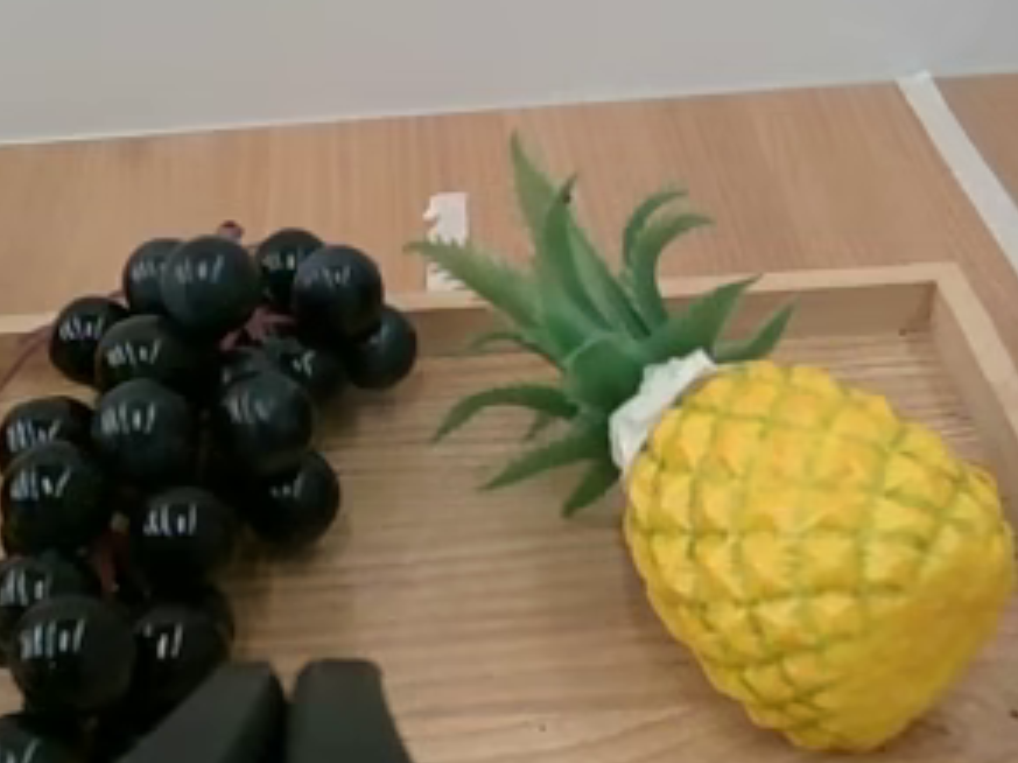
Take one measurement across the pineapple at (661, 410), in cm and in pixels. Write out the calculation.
Real size: about 12.2 cm
Edges: (495, 257), (953, 679)
Size in pixels = sqrt((953 - 495)^2 + (679 - 257)^2) = 623 px
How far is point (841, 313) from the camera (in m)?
0.34
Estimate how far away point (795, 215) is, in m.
0.41
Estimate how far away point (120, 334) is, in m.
0.28
